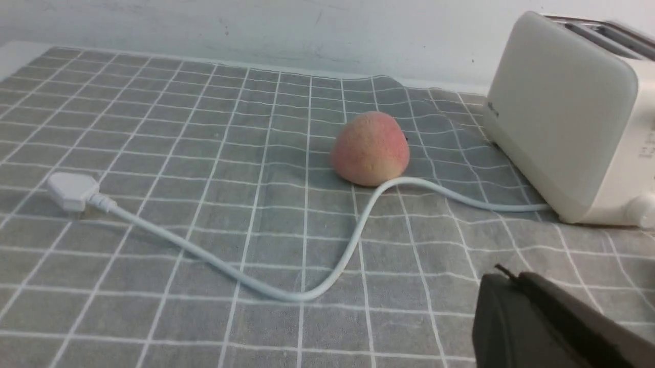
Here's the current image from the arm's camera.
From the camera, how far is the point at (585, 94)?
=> 42.0 cm
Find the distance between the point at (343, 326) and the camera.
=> 31.1 cm
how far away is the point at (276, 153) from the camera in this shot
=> 48.8 cm
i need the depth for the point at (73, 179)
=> 36.8 cm
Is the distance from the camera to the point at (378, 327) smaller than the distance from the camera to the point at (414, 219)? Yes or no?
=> yes
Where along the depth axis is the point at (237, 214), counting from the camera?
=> 38.9 cm
